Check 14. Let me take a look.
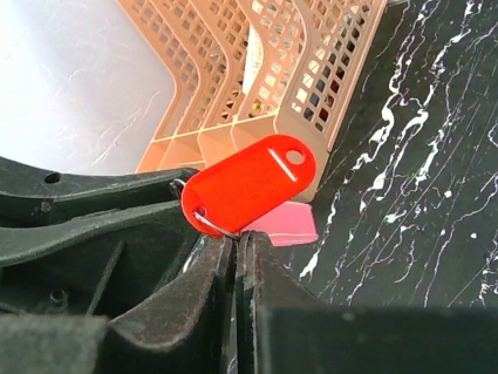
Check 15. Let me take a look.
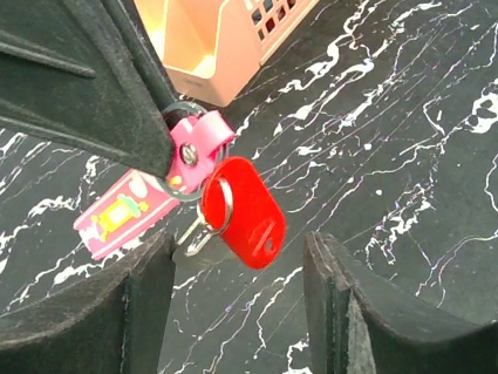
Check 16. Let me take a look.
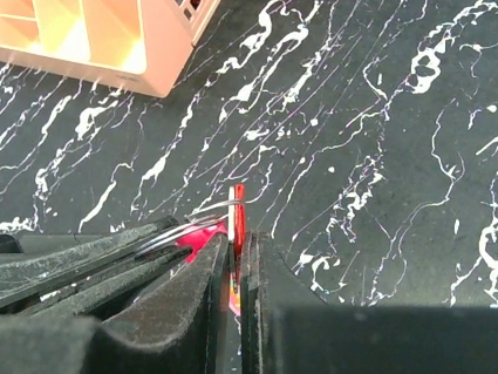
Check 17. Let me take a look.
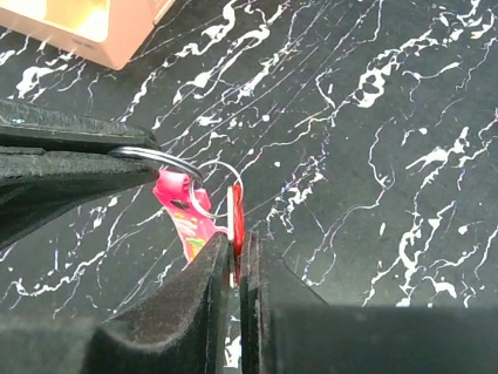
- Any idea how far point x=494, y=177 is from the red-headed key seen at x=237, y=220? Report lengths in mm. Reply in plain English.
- It comes to 295 millimetres.
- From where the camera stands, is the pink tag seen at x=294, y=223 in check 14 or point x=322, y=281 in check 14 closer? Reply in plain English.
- That's the pink tag seen at x=294, y=223 in check 14.
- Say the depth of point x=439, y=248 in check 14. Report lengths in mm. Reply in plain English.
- It's 371 millimetres away.
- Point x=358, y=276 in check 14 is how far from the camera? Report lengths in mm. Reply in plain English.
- Around 421 millimetres.
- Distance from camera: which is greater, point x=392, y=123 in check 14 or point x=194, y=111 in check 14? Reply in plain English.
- My answer is point x=194, y=111 in check 14.
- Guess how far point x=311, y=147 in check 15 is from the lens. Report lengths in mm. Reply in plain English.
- 413 millimetres from the camera.
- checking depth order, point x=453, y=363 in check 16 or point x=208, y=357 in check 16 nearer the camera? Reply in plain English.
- Point x=453, y=363 in check 16 is in front.
